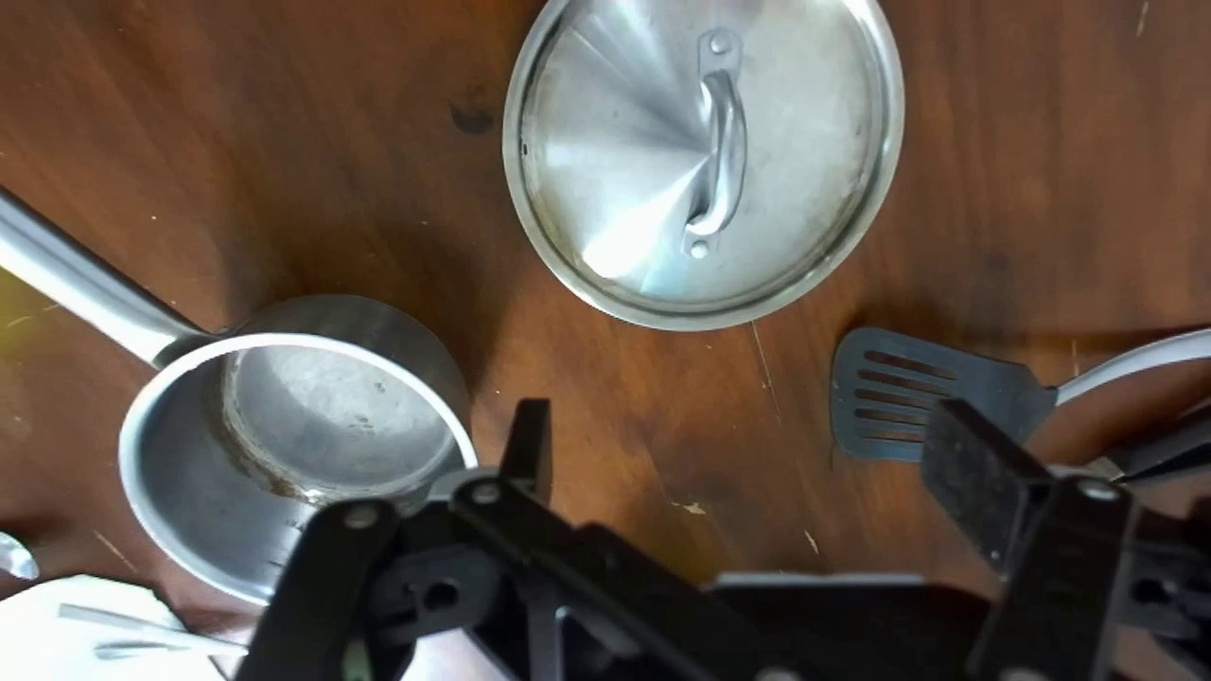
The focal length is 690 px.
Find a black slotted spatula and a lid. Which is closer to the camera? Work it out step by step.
Black slotted spatula: at (879, 387), depth: about 41.0 cm
Lid: at (614, 142), depth: about 33.9 cm
Comparison: 33.9 < 41.0
Answer: lid
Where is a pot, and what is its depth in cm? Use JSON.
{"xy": [407, 331], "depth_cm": 34.2}
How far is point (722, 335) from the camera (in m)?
0.394
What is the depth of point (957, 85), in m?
0.341
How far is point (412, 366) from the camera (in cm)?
29.9
